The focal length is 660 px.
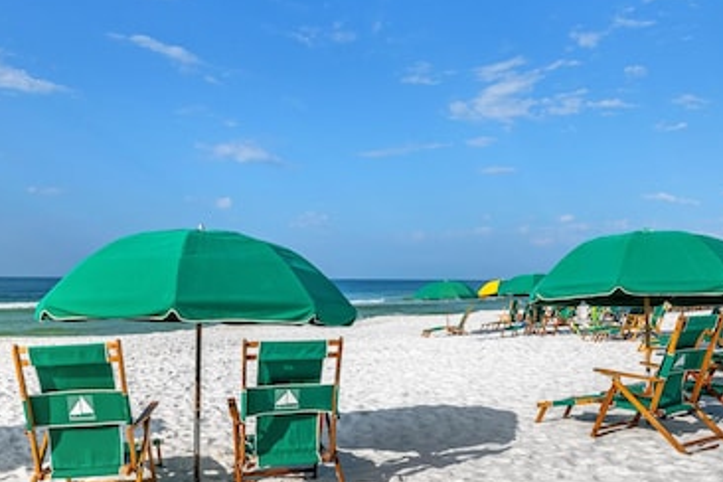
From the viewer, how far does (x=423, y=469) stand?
18.8ft

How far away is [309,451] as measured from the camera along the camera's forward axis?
4749 millimetres

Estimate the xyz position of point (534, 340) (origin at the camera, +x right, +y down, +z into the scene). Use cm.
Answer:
(443, 266, 1774)

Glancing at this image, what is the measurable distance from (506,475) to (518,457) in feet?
2.05

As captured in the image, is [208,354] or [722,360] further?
[208,354]

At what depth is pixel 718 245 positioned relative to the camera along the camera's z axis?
7.32 m

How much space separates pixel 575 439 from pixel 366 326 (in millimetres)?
22534

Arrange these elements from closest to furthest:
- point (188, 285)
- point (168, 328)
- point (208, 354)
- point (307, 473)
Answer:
point (188, 285), point (307, 473), point (208, 354), point (168, 328)

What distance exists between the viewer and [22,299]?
6240 cm

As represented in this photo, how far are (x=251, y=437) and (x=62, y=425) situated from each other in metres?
1.37

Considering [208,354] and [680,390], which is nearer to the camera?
[680,390]

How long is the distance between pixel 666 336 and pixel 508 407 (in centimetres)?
590

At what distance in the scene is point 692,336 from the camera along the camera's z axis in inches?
278

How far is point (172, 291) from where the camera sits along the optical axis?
395 centimetres

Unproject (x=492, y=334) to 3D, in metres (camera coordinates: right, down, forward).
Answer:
(4.03, 3.00, 21.15)

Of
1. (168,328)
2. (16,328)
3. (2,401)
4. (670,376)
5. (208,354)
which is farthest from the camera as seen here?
(168,328)

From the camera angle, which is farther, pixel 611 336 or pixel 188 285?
pixel 611 336

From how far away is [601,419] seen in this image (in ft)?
22.5

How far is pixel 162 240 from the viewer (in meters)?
4.56

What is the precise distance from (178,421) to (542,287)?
438 centimetres

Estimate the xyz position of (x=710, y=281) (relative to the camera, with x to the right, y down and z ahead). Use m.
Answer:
(3.24, 0.41, 6.65)

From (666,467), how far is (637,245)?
7.38 ft

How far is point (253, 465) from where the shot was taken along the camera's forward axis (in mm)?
5129
